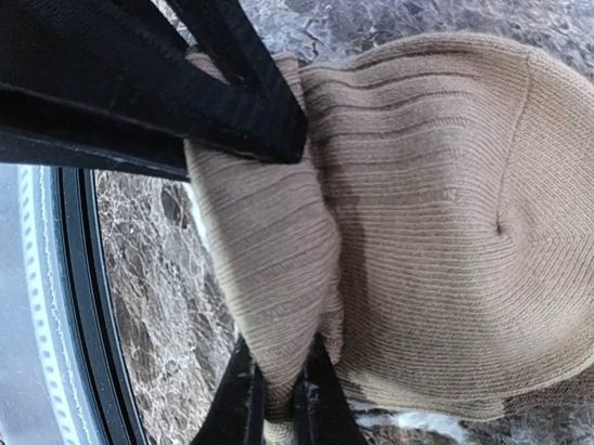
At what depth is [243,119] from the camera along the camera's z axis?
0.07 meters

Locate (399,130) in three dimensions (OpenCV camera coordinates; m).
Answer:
(0.021, -0.019, 0.072)

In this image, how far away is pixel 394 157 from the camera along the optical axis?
0.07 metres

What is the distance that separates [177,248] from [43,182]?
0.454ft

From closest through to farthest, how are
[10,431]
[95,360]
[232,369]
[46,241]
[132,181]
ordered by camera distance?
[232,369] < [132,181] < [95,360] < [46,241] < [10,431]

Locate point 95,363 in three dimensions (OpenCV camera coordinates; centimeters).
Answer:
(-10.4, 7.5, 16.5)

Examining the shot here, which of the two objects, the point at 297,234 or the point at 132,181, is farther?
the point at 132,181

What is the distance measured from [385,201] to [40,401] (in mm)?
304

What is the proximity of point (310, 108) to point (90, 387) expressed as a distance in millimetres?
191

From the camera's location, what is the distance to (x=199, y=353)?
0.397ft

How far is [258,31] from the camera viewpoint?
4.19 inches

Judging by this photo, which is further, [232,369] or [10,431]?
[10,431]

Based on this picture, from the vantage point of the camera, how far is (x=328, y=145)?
7.9 centimetres

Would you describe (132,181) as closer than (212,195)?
No

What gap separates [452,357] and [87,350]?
0.606ft

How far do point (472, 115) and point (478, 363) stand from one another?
0.158 ft

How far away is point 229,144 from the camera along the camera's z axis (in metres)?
0.07

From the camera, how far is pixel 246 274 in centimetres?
6.9

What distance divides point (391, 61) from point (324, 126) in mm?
22

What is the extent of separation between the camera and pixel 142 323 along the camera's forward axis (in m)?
0.14

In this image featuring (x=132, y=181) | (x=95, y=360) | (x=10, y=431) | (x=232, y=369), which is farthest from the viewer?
(x=10, y=431)

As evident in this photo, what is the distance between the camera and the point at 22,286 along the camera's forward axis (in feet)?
0.74

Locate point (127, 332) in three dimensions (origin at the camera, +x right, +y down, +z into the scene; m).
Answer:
(-0.074, 0.049, 0.147)
